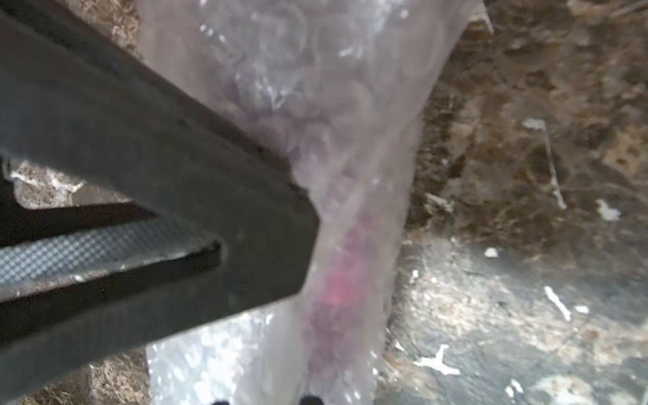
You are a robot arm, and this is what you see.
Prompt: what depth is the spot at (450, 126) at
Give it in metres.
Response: 0.127 metres.

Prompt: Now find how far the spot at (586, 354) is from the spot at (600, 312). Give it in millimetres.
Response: 13 millimetres.

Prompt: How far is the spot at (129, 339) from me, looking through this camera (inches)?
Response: 2.4 inches.

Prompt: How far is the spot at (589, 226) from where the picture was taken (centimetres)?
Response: 12.2 centimetres.

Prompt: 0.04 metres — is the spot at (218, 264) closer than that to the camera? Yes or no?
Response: No.

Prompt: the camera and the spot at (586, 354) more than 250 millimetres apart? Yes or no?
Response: No.

